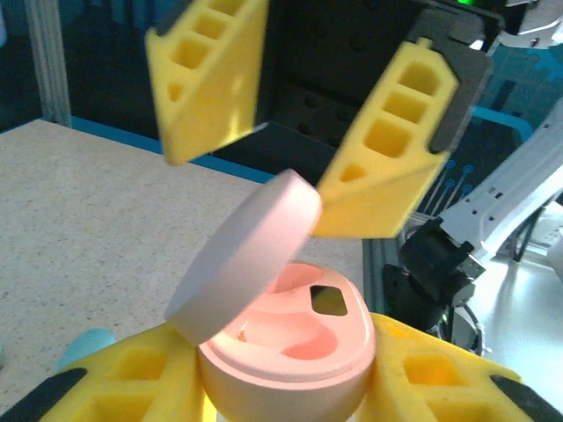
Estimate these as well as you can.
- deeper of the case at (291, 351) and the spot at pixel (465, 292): The spot at pixel (465, 292).
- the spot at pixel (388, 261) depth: 57.7 centimeters.
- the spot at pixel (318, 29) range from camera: 13.0 centimeters.
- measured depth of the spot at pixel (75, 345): 32.4 centimeters.
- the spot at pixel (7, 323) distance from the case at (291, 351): 41.3 centimeters.
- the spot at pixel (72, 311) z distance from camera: 37.9 centimeters.
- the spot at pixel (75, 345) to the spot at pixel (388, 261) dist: 45.6 centimeters.
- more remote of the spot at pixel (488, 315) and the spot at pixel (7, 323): The spot at pixel (488, 315).
